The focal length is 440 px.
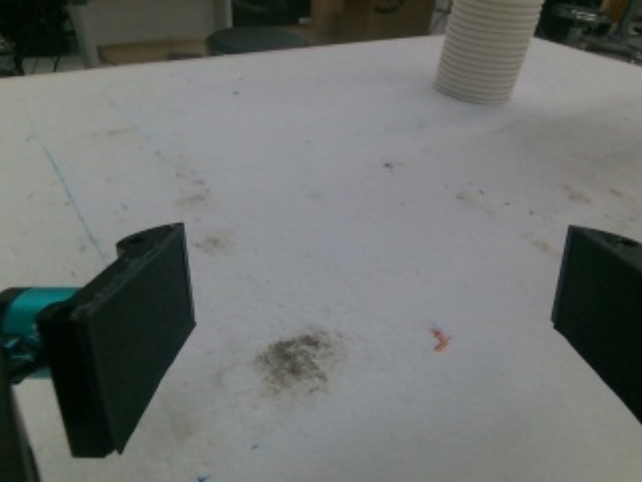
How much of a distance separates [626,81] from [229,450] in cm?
60.6

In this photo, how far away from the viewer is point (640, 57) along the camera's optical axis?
3.290m

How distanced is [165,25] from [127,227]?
1920 millimetres

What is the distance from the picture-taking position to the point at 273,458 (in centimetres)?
12.3

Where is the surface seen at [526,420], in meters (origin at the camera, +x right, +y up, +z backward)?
(0.067, -0.059, -0.139)

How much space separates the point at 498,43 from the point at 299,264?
28.1 centimetres

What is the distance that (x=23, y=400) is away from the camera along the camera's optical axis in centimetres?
12.8

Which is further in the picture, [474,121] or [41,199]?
[474,121]

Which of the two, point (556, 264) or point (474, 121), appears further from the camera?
point (474, 121)

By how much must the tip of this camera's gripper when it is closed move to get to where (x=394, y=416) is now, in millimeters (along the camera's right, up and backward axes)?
(10, -48, -24)

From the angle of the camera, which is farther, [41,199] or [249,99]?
[249,99]

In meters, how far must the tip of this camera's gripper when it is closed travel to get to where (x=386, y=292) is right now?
0.073

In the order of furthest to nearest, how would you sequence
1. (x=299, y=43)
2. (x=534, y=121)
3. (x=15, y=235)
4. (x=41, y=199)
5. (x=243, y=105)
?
(x=299, y=43) > (x=534, y=121) > (x=243, y=105) > (x=41, y=199) > (x=15, y=235)

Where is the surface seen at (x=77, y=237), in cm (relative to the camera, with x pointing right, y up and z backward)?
(-10.9, 0.1, -19.6)

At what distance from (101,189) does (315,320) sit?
139mm

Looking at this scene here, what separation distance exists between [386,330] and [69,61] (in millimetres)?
2108

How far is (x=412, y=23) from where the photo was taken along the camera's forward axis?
7.657 ft

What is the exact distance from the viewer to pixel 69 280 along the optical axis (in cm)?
17.5

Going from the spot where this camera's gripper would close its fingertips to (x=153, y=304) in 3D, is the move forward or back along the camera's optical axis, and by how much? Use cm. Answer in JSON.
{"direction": "back", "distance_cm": 3.8}

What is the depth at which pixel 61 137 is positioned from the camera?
0.272m

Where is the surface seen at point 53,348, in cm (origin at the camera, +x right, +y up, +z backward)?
(-3.5, -1.4, -5.7)

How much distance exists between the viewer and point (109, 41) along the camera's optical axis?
1.710 metres

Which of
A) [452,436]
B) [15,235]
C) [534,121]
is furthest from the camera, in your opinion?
[534,121]

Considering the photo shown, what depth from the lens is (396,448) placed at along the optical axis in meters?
0.129

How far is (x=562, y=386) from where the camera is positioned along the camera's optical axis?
151 mm

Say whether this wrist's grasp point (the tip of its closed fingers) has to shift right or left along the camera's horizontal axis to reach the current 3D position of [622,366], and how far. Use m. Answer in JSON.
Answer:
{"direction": "right", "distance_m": 0.041}

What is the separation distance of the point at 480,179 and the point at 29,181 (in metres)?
0.257
